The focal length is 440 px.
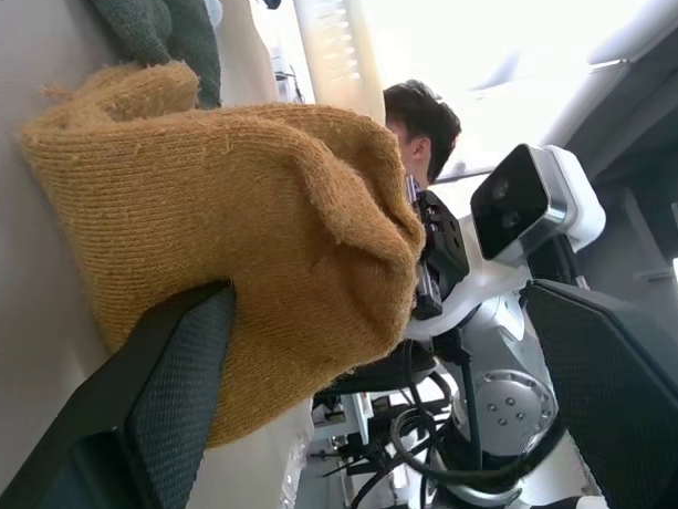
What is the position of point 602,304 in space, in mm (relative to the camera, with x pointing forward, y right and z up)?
(74, 45, -9)

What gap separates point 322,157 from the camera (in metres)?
0.09

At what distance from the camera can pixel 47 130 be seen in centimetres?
8.3

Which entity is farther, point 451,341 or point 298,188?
point 451,341

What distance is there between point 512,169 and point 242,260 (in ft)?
0.47

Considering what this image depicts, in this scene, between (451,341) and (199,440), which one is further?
(451,341)

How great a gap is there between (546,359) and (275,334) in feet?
0.20

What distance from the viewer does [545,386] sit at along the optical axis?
25.4 cm

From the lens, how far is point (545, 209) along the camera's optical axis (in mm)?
170

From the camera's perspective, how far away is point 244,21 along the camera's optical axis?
0.44 meters

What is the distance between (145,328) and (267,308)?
35 millimetres

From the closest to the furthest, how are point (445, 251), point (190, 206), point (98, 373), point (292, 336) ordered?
1. point (98, 373)
2. point (190, 206)
3. point (292, 336)
4. point (445, 251)

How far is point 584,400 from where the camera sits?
7.7 cm

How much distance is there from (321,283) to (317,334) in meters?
0.01

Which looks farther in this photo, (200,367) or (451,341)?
(451,341)

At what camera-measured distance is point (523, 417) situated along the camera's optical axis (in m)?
0.27

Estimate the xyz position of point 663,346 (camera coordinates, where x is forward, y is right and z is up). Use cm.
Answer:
(6.4, 4.8, -1.4)

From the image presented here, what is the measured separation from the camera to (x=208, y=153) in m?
0.08

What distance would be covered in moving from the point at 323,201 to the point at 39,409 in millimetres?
62

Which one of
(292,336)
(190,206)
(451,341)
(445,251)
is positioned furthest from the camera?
(451,341)

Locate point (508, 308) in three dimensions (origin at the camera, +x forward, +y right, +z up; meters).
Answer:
(0.236, 0.092, -0.029)

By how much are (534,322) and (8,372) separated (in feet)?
0.32

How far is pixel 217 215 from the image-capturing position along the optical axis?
0.292 feet
